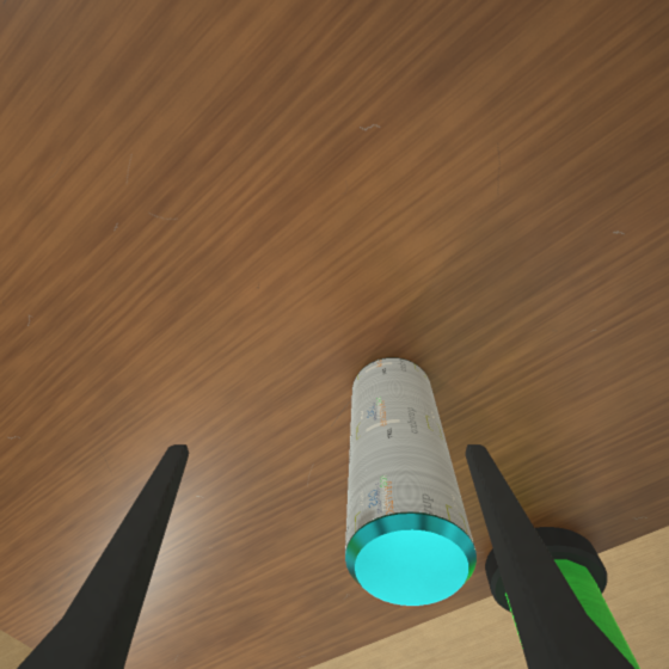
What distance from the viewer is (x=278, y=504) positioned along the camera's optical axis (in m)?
0.342

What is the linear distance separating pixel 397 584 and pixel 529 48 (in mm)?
252

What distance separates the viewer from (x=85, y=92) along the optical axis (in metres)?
0.223

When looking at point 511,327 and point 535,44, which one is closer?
point 535,44

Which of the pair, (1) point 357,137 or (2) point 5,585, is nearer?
(1) point 357,137

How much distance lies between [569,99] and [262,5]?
0.158m

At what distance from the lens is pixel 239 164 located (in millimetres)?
233

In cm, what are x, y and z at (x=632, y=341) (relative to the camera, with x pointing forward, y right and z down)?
(26.3, 18.7, 0.4)

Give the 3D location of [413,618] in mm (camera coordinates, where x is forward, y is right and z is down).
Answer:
(393, 75, 266)

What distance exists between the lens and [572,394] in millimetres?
282

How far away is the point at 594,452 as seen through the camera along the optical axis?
300 mm

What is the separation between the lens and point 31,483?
1.146 ft

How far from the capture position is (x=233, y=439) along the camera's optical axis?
316 mm

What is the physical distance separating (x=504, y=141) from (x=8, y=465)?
1.409ft

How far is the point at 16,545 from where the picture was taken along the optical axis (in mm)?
384

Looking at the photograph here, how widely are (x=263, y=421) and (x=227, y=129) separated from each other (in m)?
0.192

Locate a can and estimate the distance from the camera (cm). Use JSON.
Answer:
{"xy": [403, 491], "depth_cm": 17.0}

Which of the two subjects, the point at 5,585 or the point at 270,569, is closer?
the point at 270,569
